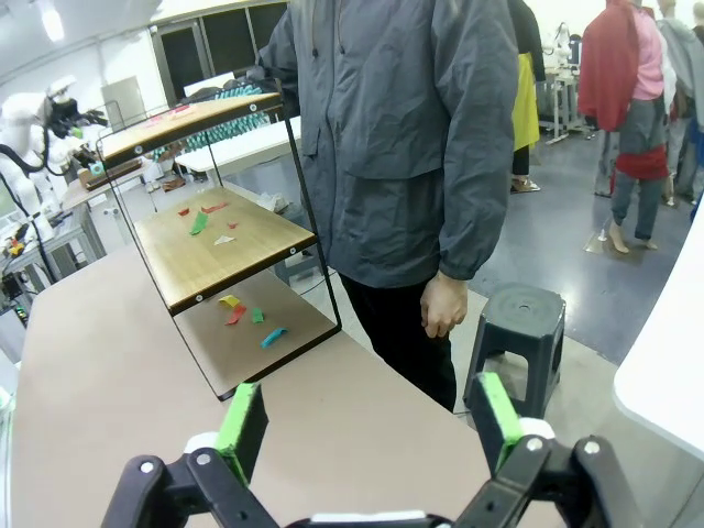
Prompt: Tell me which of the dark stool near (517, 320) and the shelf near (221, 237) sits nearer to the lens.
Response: the shelf

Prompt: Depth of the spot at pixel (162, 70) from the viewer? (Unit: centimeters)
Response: 517.0cm

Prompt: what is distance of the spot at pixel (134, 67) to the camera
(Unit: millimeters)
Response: 4826mm

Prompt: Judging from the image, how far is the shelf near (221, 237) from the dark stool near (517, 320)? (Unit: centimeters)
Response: 93.6cm

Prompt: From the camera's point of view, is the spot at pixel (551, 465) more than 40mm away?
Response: yep

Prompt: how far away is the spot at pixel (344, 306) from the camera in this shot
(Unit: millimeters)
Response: 2168mm

